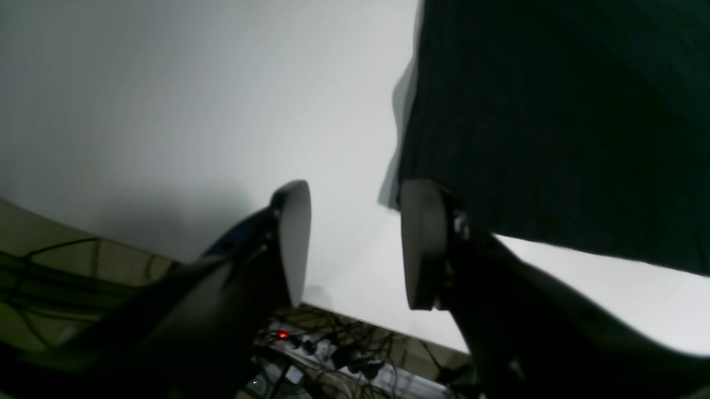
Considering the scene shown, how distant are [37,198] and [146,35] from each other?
175mm

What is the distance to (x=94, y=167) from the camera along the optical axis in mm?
231

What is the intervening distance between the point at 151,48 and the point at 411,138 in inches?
10.17

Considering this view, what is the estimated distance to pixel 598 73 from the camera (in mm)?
261

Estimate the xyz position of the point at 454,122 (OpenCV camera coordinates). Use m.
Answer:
(0.074, -0.064, 0.241)

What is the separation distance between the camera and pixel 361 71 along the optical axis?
0.869ft

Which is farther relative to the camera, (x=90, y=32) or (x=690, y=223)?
(x=90, y=32)

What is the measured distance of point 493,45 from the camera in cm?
27.4

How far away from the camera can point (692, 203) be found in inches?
8.32

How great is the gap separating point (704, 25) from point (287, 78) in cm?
39.4

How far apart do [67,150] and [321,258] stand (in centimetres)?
22.6

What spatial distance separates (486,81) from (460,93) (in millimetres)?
27

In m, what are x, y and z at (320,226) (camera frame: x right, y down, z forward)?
(-0.028, 0.016, 0.207)

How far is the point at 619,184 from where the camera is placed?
0.719 feet

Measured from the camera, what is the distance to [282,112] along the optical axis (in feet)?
0.816

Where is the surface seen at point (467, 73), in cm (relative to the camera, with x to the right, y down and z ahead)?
(9.3, -11.2, 26.1)

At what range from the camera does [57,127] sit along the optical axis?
24.5 centimetres

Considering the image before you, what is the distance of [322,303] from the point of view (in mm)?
188

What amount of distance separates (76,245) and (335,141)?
198 millimetres
